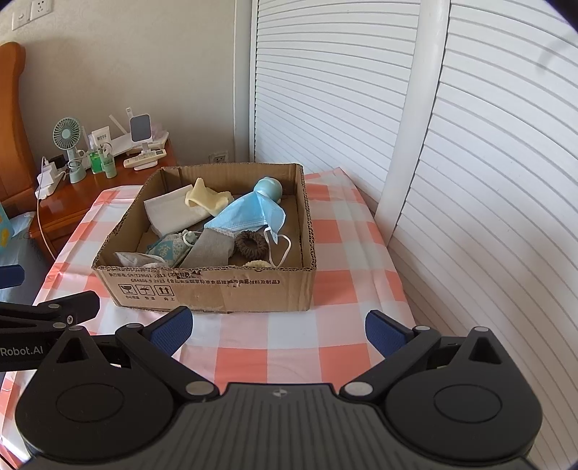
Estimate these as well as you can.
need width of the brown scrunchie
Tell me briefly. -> Just about 3.9 cm.
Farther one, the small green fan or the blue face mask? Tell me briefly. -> The small green fan is the farther one.
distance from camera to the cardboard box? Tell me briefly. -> That's 27.7 cm.
